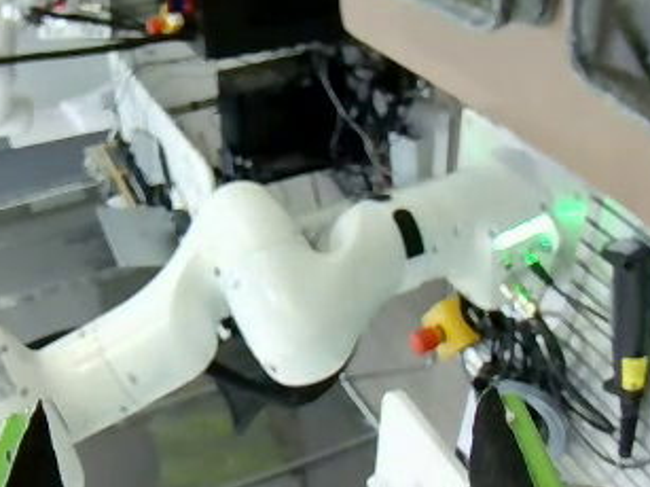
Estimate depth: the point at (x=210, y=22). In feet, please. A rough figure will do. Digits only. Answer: 6
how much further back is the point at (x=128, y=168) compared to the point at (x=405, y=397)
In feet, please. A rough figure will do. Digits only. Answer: 6
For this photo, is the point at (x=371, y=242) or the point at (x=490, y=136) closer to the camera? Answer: point at (x=371, y=242)
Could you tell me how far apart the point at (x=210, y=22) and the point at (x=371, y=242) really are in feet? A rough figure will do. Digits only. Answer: 4
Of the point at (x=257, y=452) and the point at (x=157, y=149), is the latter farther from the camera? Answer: No.
